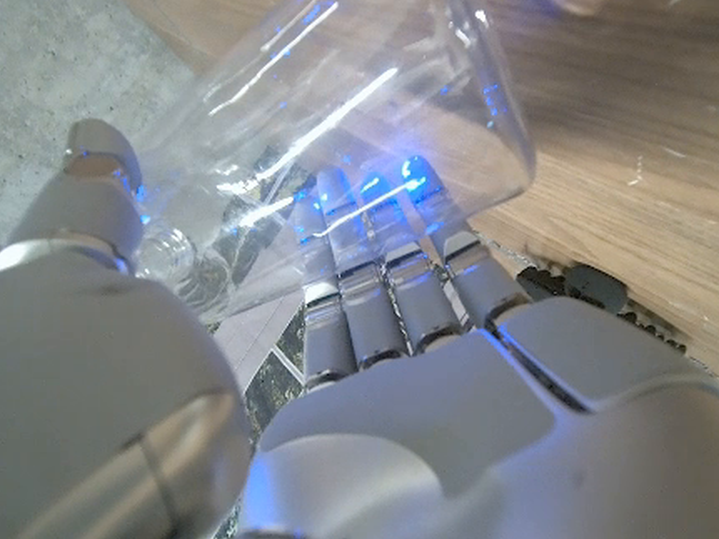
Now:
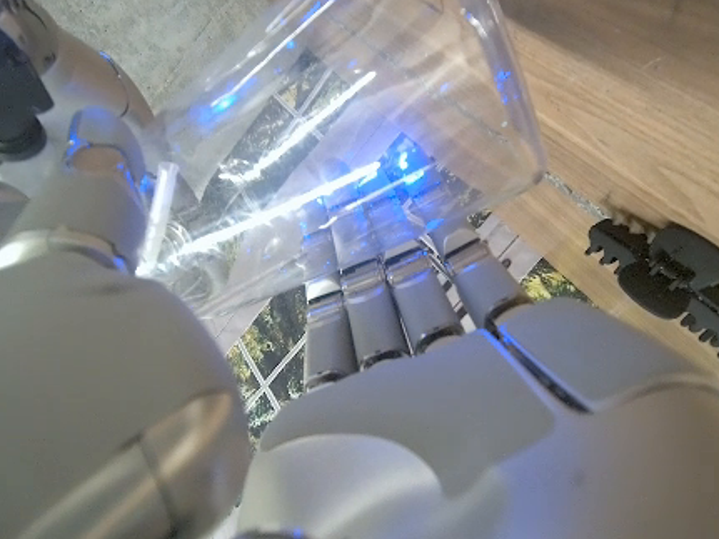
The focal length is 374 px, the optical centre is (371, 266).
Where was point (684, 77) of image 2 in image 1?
[533, 146]
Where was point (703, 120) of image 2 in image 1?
[559, 177]
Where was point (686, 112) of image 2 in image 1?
[545, 172]
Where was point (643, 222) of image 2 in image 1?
[559, 265]
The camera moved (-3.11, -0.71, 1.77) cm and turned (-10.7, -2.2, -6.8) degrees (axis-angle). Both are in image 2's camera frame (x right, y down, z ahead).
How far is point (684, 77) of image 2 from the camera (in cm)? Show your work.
Same point in image 1: (533, 146)
Lens distortion: small, but non-square pixels can throw off triangulation
Depth ≈ 14.6 cm
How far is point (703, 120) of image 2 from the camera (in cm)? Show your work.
Same point in image 1: (559, 177)
Lens distortion: small, but non-square pixels can throw off triangulation
Depth ≈ 15.5 cm
